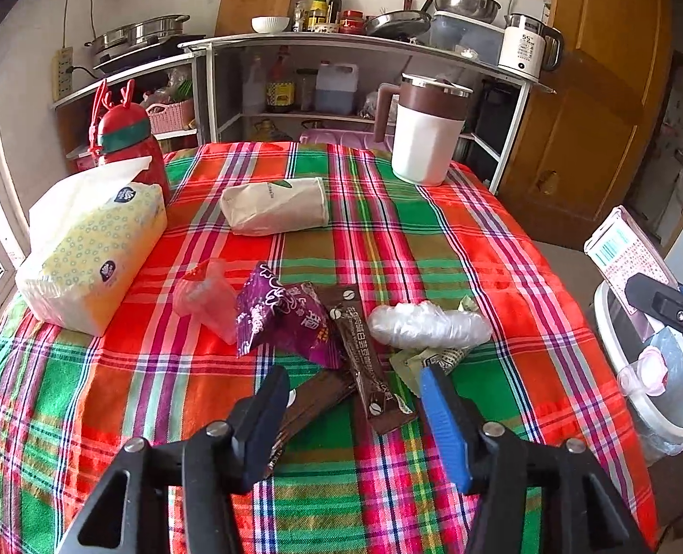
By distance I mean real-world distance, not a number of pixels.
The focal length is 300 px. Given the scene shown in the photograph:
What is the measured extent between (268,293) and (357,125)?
1134mm

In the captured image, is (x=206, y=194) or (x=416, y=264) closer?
(x=416, y=264)

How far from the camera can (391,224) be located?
0.908ft

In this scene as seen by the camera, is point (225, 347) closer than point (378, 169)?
Yes

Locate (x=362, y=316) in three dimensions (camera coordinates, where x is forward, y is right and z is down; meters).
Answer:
(0.178, 0.013, 0.024)

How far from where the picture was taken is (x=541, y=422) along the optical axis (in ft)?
0.464

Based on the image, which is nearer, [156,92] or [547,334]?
[547,334]

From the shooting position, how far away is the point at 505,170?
3.432ft

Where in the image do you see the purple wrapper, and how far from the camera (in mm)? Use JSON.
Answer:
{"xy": [281, 320], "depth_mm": 148}

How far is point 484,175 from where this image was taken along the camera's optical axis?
1074 mm

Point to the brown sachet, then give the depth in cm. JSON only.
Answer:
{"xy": [368, 373], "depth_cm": 15.4}

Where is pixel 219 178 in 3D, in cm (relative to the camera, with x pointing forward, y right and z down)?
(32.7, -14.9, -12.2)

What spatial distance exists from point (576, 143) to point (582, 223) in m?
0.466

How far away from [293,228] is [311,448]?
17.7 centimetres

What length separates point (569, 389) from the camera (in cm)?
16.0

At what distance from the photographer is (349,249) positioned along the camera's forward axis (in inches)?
9.56

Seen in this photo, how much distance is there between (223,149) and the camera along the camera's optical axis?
0.366 metres

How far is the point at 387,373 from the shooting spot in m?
0.167

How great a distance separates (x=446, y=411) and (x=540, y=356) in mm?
154
